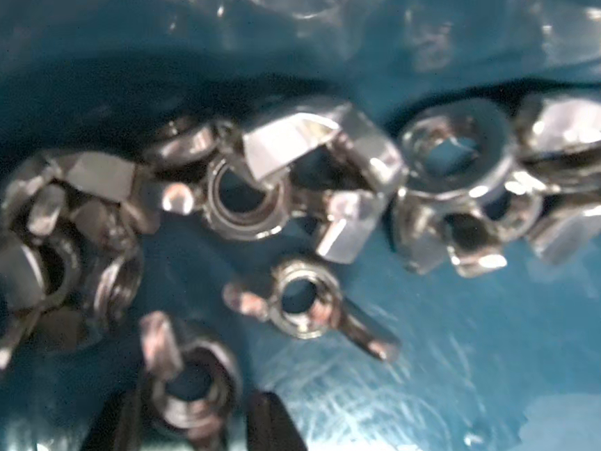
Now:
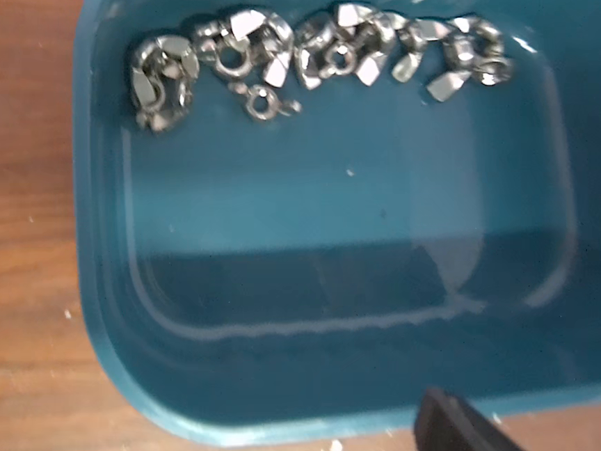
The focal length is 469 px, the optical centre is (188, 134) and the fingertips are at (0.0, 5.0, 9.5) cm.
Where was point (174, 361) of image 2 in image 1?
out of view
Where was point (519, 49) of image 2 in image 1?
out of view
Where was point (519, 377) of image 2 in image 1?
out of view
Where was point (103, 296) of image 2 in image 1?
out of view
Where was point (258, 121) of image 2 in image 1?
[291, 335]
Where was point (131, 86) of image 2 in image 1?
out of view
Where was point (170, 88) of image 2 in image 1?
[84, 265]
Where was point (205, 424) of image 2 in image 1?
out of view
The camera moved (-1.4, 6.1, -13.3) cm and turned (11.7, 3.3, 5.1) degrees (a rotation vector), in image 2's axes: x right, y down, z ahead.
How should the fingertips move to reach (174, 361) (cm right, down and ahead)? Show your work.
Match in image 1: out of view, so can't triangulate
Estimated depth ≈ 18.5 cm
Right of the camera ≈ -0.6 cm
Down from the camera ≈ 8.3 cm
Offset = (right, down, depth) - fingertips = (-0.6, 8.3, 18.5) - (0.0, 5.0, 9.5) = (-0.6, 3.3, 9.0) cm
Between the fingers? no
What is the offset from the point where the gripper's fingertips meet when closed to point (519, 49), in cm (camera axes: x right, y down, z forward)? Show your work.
Match in image 1: out of view, so can't triangulate
Estimated depth ≈ 24.2 cm
Right of the camera ≈ 17.1 cm
Down from the camera ≈ -4.2 cm
Offset = (right, down, depth) - fingertips = (17.1, -4.2, 24.2) - (0.0, 5.0, 9.5) = (17.1, -9.2, 14.7) cm
Between the fingers? no
